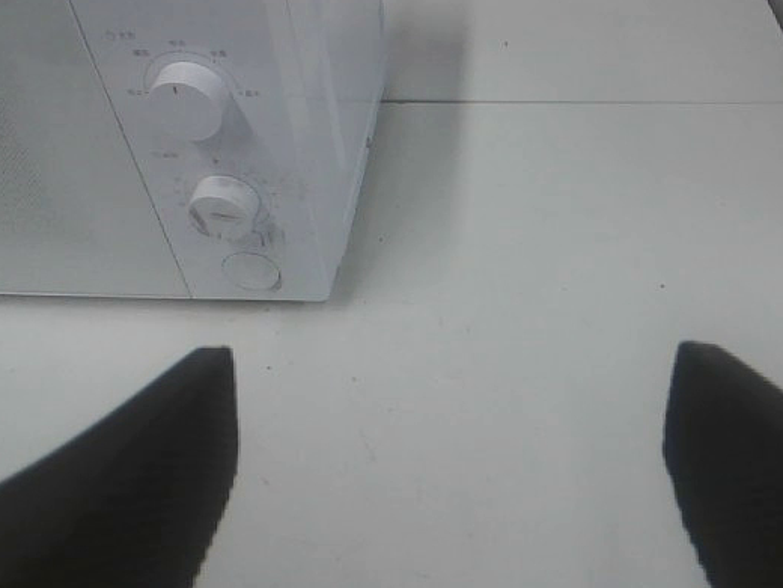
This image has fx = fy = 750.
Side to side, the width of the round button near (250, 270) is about 0.037 m.
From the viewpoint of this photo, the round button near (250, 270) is 0.481 m away.
